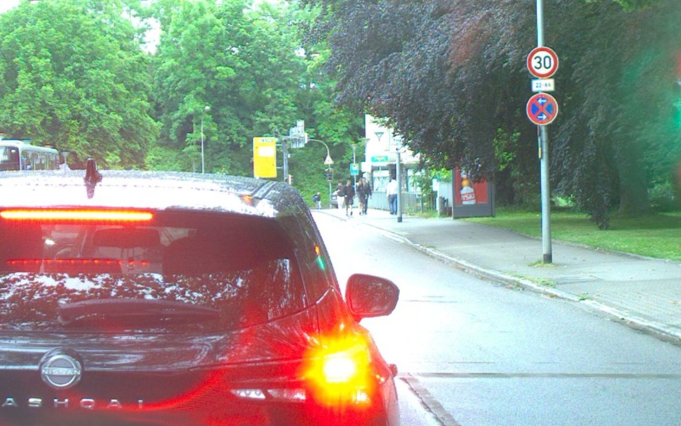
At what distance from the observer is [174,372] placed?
5130 mm

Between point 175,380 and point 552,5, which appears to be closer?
point 175,380

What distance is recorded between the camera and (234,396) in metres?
5.16

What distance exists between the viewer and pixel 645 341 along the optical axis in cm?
2219

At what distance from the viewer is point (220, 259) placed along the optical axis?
16.8 ft

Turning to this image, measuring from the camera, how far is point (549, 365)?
62.2 ft

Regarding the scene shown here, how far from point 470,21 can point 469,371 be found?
37.3m

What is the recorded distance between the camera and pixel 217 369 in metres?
5.15

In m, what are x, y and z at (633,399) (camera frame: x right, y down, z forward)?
(2.23, 1.41, 15.73)

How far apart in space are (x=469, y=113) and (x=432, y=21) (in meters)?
5.97

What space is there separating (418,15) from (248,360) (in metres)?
53.7

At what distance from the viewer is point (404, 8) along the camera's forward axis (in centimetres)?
5820

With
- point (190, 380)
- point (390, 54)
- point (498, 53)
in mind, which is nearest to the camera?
point (190, 380)

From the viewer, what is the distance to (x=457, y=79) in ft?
179

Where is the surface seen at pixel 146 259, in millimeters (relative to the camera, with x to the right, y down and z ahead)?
(-489, 117, 5166)

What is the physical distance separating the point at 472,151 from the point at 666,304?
134ft

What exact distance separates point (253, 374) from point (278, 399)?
9 centimetres

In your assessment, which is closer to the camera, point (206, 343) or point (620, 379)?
point (206, 343)

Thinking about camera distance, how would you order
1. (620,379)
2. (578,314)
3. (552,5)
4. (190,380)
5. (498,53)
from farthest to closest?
(498,53) → (552,5) → (578,314) → (620,379) → (190,380)

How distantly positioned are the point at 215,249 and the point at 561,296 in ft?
84.8

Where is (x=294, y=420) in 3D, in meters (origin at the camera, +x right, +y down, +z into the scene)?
(-0.11, 0.52, 5.17)

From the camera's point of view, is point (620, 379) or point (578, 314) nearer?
point (620, 379)

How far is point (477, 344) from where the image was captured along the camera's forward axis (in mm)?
21288
